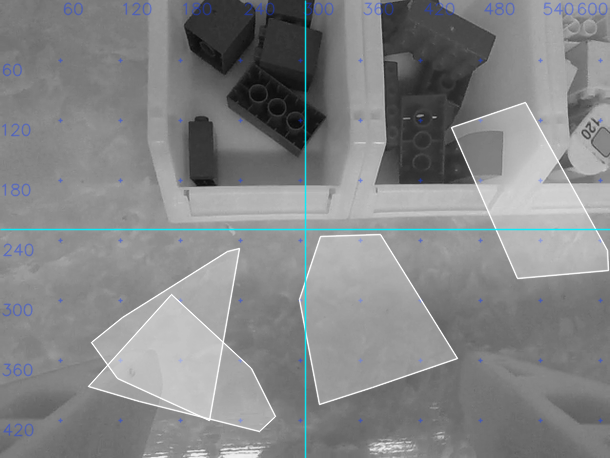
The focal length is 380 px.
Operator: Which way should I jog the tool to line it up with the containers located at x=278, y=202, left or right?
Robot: left
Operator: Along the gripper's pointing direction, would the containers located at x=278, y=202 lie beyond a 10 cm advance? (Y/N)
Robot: Y
